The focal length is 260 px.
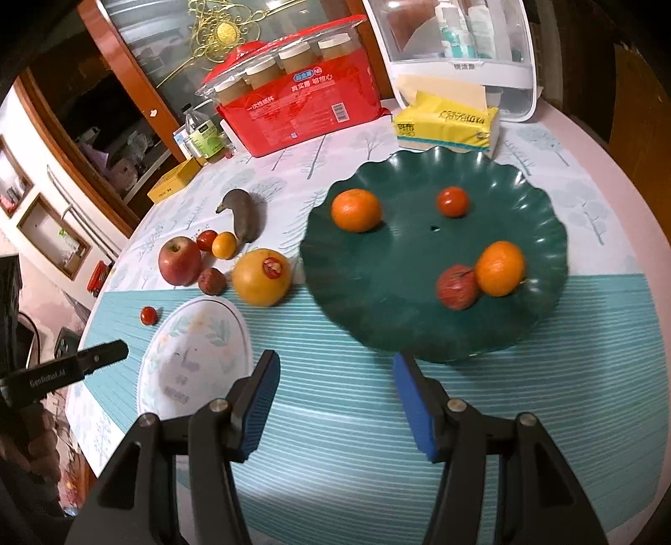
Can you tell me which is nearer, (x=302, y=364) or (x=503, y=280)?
(x=503, y=280)

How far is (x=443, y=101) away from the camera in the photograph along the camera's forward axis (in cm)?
23.9

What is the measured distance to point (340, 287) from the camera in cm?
20.3

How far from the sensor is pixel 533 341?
14.0 centimetres

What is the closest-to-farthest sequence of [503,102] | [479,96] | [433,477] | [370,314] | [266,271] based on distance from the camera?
[433,477] → [370,314] → [266,271] → [479,96] → [503,102]

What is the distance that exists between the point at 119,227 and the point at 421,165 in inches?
59.97

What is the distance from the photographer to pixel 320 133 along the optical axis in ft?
1.387

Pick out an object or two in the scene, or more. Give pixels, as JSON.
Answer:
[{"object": "white cabinet", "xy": [461, 55]}]

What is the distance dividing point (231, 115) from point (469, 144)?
0.402 m

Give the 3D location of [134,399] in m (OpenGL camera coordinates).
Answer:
(-0.267, -0.146, -0.237)

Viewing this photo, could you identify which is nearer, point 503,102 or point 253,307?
point 253,307

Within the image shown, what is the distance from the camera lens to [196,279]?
0.310m

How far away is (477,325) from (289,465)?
167 millimetres

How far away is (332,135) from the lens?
0.415m

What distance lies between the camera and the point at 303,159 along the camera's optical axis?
1.277 ft

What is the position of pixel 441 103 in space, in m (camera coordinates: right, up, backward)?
(0.132, 0.234, -0.241)

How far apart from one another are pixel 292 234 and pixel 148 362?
25.6 centimetres

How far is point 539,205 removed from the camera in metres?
0.171
